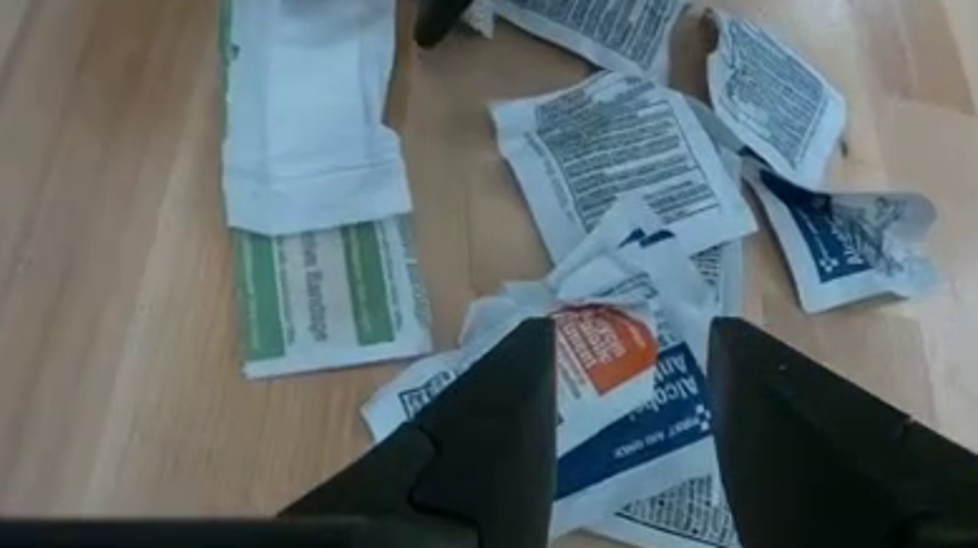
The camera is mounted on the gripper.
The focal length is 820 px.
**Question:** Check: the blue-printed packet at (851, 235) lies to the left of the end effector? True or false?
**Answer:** false

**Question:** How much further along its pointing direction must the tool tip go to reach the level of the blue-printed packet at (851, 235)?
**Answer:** 9.3 cm

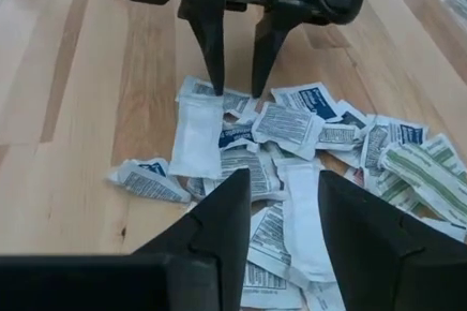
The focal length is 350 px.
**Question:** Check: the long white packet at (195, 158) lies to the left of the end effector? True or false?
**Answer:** true

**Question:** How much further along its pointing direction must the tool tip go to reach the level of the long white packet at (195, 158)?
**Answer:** 12.1 cm

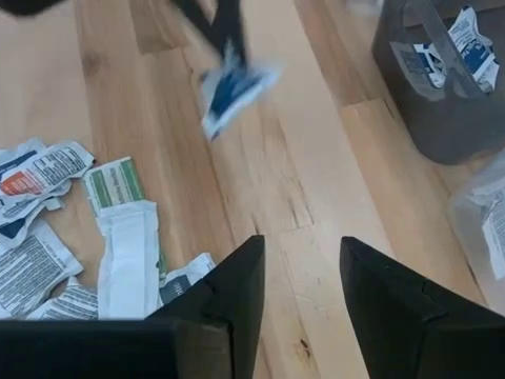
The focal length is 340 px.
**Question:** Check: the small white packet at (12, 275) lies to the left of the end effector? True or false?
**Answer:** true

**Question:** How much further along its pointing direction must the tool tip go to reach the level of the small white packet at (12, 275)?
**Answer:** 7.5 cm

